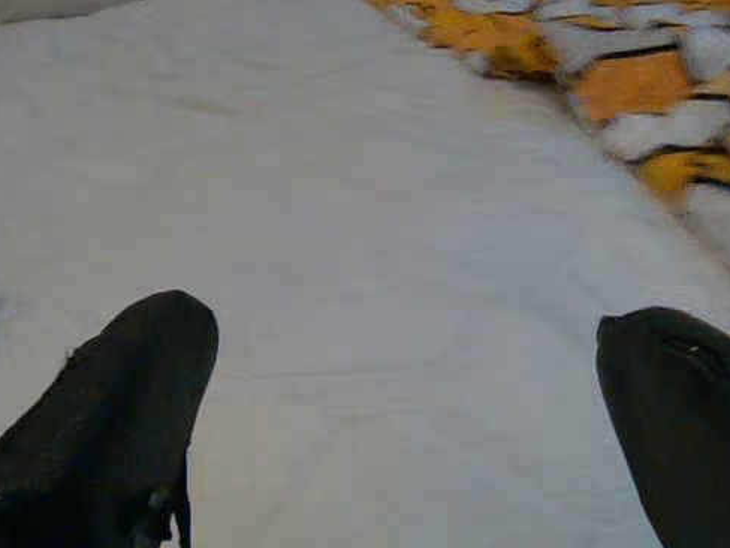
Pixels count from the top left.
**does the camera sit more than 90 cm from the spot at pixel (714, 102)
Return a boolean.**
False

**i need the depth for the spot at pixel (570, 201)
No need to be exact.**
Around 45 cm.

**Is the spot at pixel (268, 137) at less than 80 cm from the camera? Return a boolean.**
True

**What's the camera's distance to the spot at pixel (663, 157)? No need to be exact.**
The camera is 44 cm from the spot at pixel (663, 157).

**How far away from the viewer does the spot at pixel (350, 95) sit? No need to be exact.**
Somewhere near 63 cm.

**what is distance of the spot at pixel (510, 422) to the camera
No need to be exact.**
30 cm, roughly.

